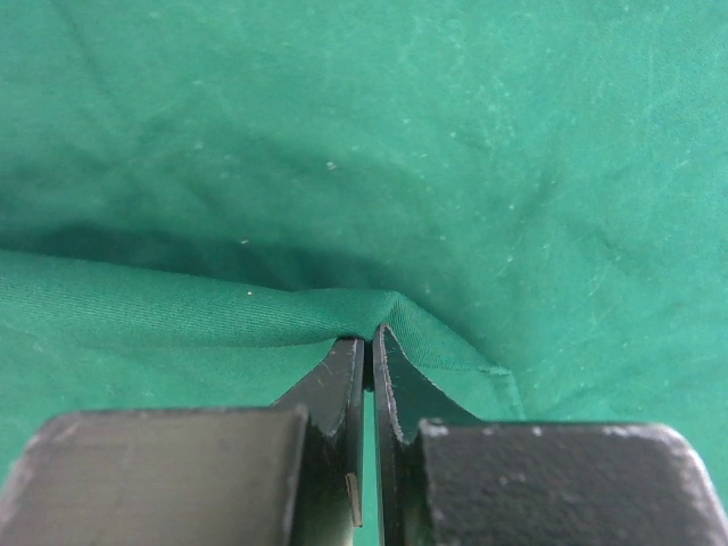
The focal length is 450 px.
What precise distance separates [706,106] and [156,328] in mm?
267

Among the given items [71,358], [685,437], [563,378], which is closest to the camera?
[71,358]

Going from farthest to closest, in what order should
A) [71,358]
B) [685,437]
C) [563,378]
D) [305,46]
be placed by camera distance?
[685,437], [563,378], [71,358], [305,46]

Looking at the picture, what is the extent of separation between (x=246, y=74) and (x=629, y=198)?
195 mm

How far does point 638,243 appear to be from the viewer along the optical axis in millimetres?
237

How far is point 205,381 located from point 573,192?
0.209m

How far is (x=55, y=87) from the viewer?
183mm

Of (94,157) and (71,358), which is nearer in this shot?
(94,157)

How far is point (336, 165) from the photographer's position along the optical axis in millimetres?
206

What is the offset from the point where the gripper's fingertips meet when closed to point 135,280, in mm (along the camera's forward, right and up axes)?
(5, -81, 18)

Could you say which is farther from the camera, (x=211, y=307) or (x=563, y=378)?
(x=563, y=378)

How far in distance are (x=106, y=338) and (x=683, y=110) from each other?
10.78 inches

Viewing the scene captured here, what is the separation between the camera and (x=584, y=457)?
32 mm

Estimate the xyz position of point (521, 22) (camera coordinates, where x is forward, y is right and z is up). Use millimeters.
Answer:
(195, 65, 114)

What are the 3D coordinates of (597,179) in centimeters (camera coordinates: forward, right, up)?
(22.3, 11.3, 5.1)

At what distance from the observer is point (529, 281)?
237 millimetres

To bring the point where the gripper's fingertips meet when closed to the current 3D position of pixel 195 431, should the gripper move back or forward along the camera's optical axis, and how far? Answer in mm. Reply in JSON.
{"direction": "back", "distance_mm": 116}

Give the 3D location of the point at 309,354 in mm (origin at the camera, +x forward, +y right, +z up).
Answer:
(215, -30, -36)

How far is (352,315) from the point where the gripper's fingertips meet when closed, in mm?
15

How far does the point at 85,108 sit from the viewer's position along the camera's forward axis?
0.613 feet

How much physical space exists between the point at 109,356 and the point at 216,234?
8.2 cm

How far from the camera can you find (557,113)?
21.0 cm

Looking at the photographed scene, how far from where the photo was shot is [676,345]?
0.262 metres

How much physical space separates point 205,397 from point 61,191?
11.8 cm

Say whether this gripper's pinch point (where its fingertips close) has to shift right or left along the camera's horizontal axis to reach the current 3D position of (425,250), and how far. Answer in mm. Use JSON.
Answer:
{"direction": "right", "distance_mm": 28}

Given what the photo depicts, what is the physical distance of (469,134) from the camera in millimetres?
209

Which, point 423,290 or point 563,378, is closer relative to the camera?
point 423,290
